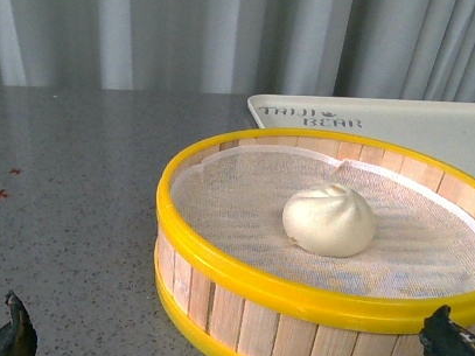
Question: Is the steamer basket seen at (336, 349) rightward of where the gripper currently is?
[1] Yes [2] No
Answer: 1

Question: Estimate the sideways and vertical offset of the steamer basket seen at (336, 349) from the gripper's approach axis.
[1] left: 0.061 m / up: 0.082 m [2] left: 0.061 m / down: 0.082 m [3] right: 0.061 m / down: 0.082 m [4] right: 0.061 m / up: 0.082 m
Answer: 3

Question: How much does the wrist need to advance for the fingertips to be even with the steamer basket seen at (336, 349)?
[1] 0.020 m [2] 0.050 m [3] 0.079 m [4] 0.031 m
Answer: 3

